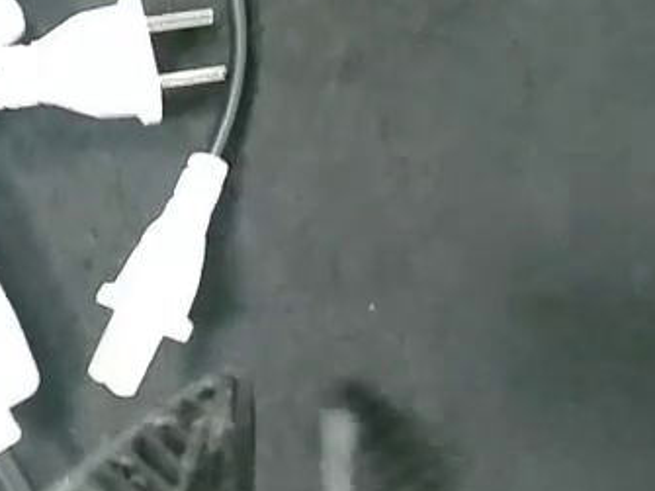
Q1. the depth at the bench at (632, 122)?
A1. 190 mm

Q2. how far away is the point at (599, 472) from the camera in this shot
A2. 195 mm

Q3. Depth to the point at (558, 216), please.
A3. 191 mm

Q4. Compute the depth of the point at (298, 368) in camera coordinates.
A4. 194 mm

Q5. Give the depth of the point at (243, 122) relative to the camera.
A5. 191 mm

Q6. What's the as-the-crow-flies distance from the point at (599, 472) to the bench at (632, 122)?
A6. 76 mm

